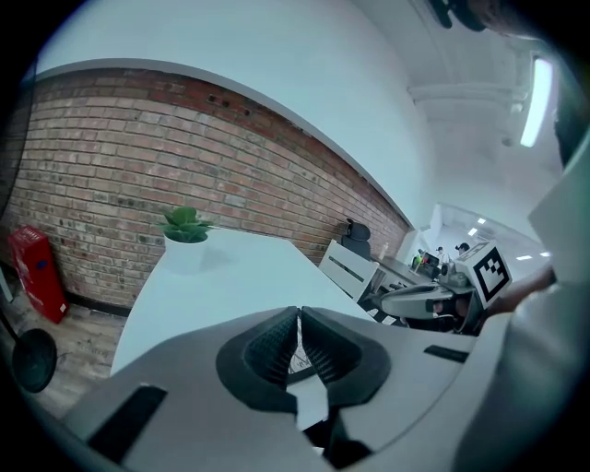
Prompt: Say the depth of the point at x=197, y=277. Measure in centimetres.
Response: ~30.9 cm

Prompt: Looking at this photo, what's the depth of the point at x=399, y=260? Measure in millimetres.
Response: ~2358 mm

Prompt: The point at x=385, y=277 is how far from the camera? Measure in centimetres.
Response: ~230.8 cm

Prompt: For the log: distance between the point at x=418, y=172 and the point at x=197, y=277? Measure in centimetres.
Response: ~246.8 cm

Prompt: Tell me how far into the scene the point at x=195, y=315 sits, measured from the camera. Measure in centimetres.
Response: ~21.2 cm

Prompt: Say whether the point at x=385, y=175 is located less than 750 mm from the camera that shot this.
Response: No

